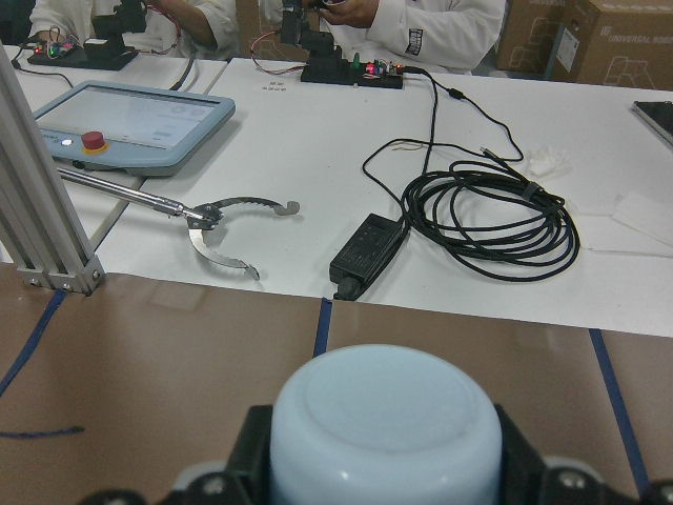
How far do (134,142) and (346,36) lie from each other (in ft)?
2.203

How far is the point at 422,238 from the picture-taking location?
628 millimetres

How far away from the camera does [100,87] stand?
849 millimetres

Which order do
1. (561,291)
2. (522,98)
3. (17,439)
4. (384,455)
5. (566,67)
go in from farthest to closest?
(566,67) > (522,98) > (561,291) > (17,439) > (384,455)

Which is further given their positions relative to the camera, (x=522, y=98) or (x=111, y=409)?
(x=522, y=98)

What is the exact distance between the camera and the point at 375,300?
0.552 metres

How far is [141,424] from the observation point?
36.2cm

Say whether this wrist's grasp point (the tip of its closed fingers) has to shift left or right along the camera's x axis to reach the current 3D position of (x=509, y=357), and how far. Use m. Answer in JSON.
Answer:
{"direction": "right", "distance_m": 0.131}

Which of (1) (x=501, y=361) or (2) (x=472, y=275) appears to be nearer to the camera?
(1) (x=501, y=361)

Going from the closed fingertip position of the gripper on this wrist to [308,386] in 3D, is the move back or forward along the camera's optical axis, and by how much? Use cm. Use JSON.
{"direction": "back", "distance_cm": 2.8}

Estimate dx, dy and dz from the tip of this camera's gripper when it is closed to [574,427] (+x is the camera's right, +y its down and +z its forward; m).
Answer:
(0.166, 0.074, 0.207)

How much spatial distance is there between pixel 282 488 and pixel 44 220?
0.354 meters

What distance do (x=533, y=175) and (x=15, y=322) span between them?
0.673 metres

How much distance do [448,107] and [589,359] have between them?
589mm

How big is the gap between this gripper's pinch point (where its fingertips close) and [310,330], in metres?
0.268

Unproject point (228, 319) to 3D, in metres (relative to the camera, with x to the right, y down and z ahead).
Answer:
(-0.097, 0.059, 0.432)

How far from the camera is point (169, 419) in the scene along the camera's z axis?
1.197 feet

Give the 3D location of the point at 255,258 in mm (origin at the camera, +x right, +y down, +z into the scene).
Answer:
(-102, 7, 596)

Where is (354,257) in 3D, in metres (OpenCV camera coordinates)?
(0.019, 0.005, 0.560)

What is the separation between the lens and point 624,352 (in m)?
0.415

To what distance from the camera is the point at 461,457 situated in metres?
0.112

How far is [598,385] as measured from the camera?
1.291 feet

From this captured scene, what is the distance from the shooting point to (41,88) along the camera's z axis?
902mm

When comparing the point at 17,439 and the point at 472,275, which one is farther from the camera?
the point at 472,275

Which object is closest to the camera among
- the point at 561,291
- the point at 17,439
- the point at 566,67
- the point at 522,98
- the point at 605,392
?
the point at 17,439

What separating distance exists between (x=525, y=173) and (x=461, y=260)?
23.5 cm

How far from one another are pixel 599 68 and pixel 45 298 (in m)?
2.500
